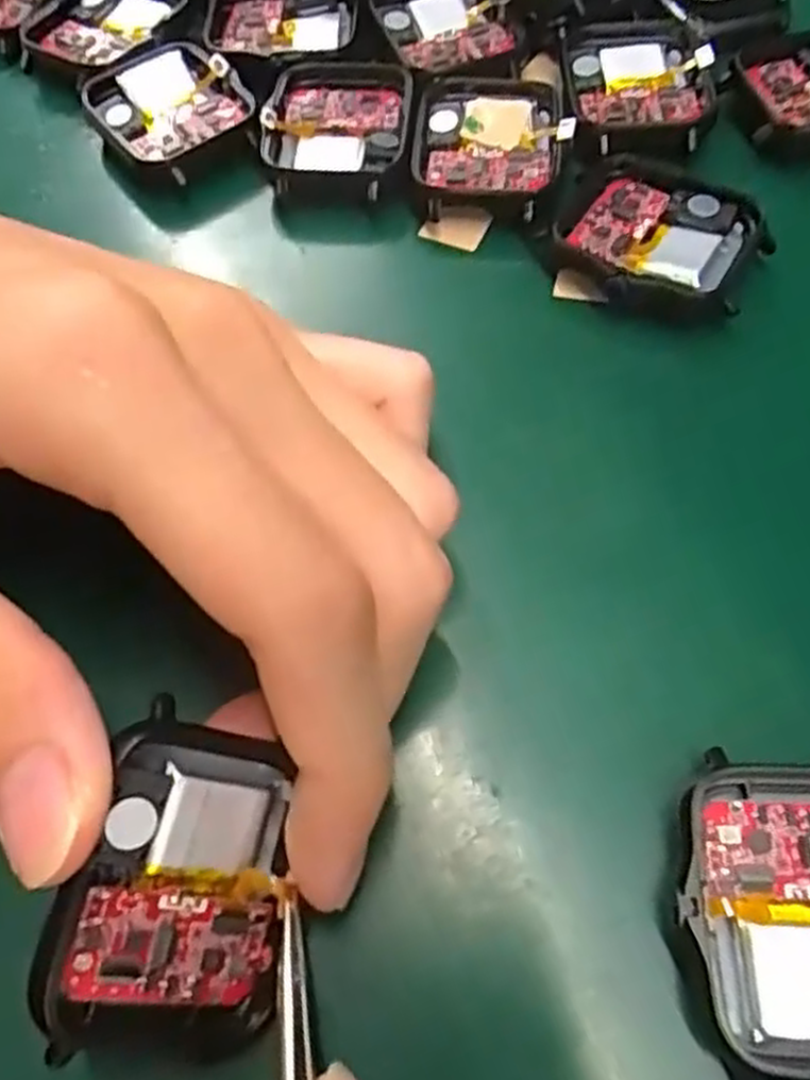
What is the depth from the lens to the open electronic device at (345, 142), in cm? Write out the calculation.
Opposite edges: (259, 133), (409, 133)
Actual span across the view ≈ 3.9 cm
Span in pixels = 409 - 259 = 150 px
Focal length ≈ 840 px
Depth = focal length · actual span / span in pixels = 840 · 3.9 / 150 = 21.8 cm
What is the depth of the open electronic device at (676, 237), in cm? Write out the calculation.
Opposite edges: (551, 246), (776, 246)
Actual span across the view ≈ 5.2 cm
Span in pixels = 776 - 551 = 225 px
Depth = focal length · actual span / span in pixels = 840 · 5.2 / 225 = 19.4 cm
